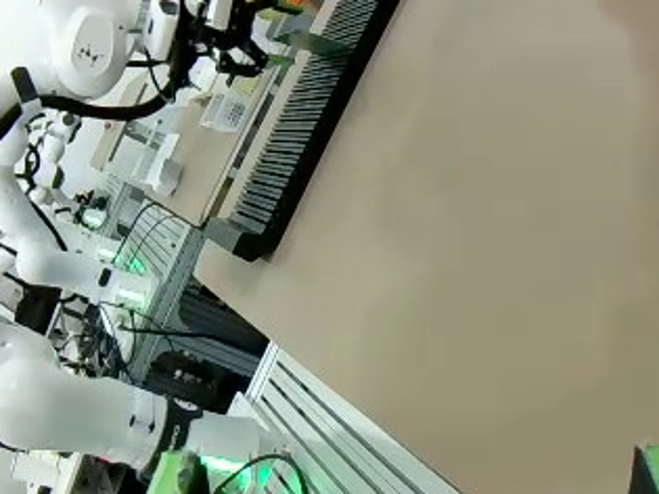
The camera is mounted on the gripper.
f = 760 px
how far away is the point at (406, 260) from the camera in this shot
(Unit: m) Around 0.628 m.
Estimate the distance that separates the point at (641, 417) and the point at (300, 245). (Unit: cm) Around 54.9 cm.
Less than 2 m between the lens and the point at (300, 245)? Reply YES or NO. YES.
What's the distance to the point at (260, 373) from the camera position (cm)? Around 117.8 cm.
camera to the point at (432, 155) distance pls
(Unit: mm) Around 668 mm.
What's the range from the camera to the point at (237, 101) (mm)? Around 2091 mm.
